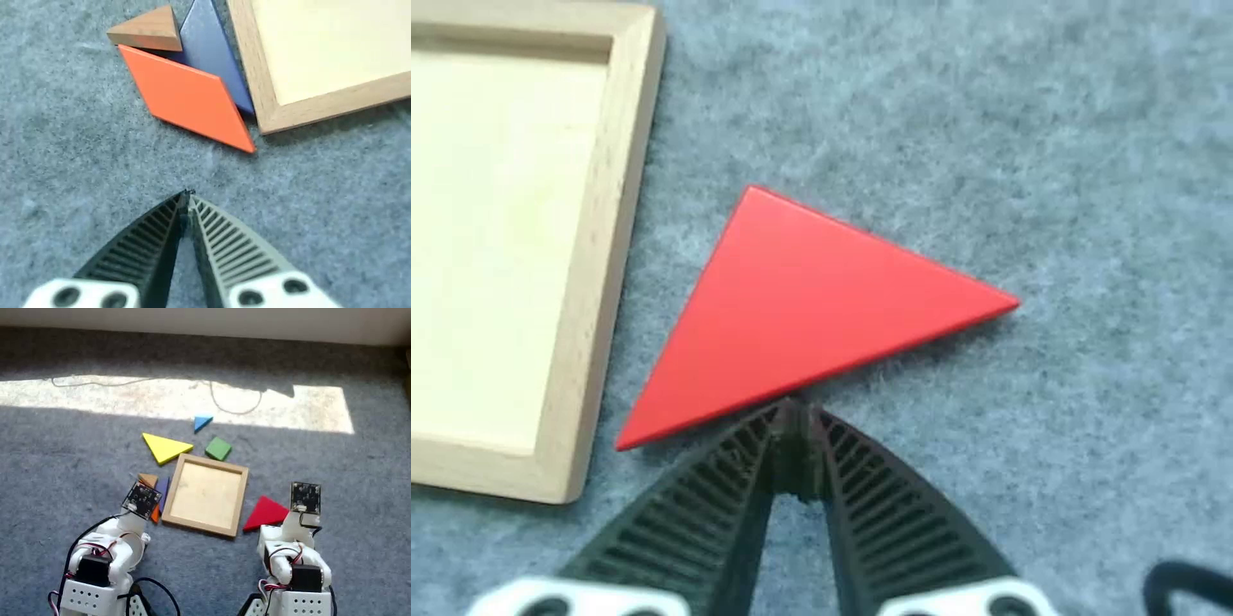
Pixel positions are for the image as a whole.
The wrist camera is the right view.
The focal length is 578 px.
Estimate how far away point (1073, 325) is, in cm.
13.3
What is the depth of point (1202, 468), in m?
0.126
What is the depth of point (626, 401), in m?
0.139
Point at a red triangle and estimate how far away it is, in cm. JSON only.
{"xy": [797, 308], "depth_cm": 12.8}
